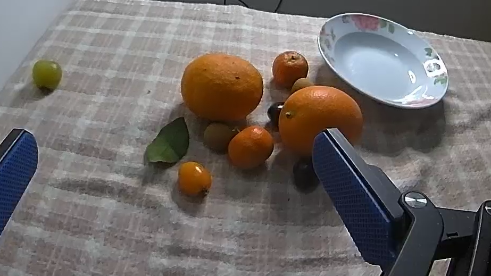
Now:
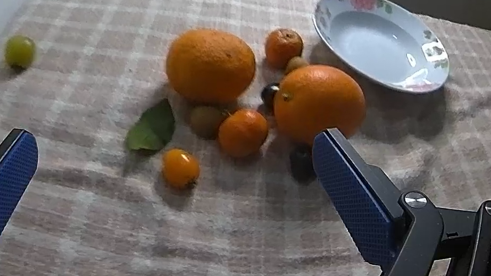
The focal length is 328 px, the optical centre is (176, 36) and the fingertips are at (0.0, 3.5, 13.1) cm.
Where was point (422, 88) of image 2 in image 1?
[421, 103]
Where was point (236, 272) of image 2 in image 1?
[242, 270]
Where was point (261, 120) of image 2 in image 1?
[267, 136]
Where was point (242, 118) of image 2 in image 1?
[250, 134]
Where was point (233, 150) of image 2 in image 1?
[241, 162]
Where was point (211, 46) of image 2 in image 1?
[222, 69]
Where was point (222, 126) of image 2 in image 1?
[231, 141]
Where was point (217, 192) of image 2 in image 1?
[227, 199]
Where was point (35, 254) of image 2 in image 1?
[62, 254]
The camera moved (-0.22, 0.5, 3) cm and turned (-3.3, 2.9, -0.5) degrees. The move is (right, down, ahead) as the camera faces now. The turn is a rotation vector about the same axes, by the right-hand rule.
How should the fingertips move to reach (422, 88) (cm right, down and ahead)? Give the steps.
Same point in image 1: (421, 103)
Lens distortion: noticeable, but triangulation still works here
Without the rotation = (421, 103) rotated by (3.3, -2.9, 0.5) degrees = (393, 84)
Disparity in x = 393 - 422 = -29 px
Pixels from centre = 393 - 176 = 217 px
Depth = (focal length · move right - pixels from centre · move ahead) / disparity = (328 · (-0.22) - 217 · 3) / (-29) = (-72.16 - 651) / (-29) = -723.16 / (-29) = 24.9 cm
Right of the camera ≈ 23.9 cm
Down from the camera ≈ 5.0 cm
From the fingertips = (right, down, depth) - fingertips = (23.9, 5.0, 24.9) - (0.0, 3.5, 13.1) = (23.9, 1.5, 11.8) cm
If I closed now, would that point be between the fingertips? no
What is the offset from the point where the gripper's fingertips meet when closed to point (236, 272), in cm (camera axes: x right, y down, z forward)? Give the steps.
Same point in image 1: (242, 270)
Lens distortion: too large to triangulate
Depth by eye ≈ 16.2 cm
Right of the camera ≈ 3.8 cm
Down from the camera ≈ 14.6 cm
From the fingertips = (right, down, depth) - fingertips = (3.8, 14.6, 16.2) - (0.0, 3.5, 13.1) = (3.8, 11.1, 3.1) cm
If I closed now, would that point be between the fingertips? no
